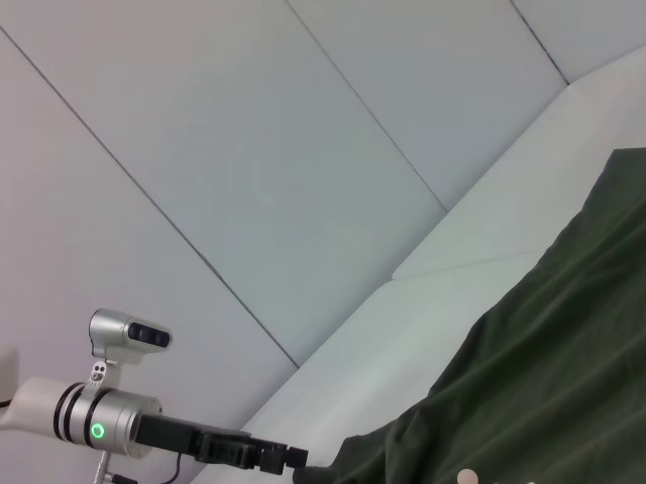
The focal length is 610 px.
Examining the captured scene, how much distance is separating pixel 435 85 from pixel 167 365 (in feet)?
2.239

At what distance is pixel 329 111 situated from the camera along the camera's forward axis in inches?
41.66

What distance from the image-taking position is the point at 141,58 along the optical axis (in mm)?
963

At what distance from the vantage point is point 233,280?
0.965 m

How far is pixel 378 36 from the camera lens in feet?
3.624

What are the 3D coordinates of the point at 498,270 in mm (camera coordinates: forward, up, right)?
(709, -29, 196)

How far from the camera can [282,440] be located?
750 millimetres

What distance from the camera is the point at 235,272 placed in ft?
3.179

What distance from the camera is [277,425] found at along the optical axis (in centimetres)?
81.1

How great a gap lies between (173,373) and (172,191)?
27.9 cm

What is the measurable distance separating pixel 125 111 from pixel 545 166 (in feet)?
2.094

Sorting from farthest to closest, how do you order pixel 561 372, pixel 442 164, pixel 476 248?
pixel 442 164
pixel 476 248
pixel 561 372

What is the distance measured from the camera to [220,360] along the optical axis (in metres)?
0.940

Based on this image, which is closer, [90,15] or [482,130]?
[90,15]

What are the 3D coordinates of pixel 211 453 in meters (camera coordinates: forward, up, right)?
(0.532, -0.180, -0.101)

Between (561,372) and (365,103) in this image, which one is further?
(365,103)

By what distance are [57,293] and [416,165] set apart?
0.627 meters

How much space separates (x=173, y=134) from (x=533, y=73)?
709 millimetres

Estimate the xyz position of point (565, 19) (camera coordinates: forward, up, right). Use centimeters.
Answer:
(114.5, 42.0, 43.9)

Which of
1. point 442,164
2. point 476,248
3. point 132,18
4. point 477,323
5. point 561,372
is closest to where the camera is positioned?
point 561,372

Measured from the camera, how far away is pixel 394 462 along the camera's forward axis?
1.567ft

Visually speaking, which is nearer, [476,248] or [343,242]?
[476,248]

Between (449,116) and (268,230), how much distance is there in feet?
1.350
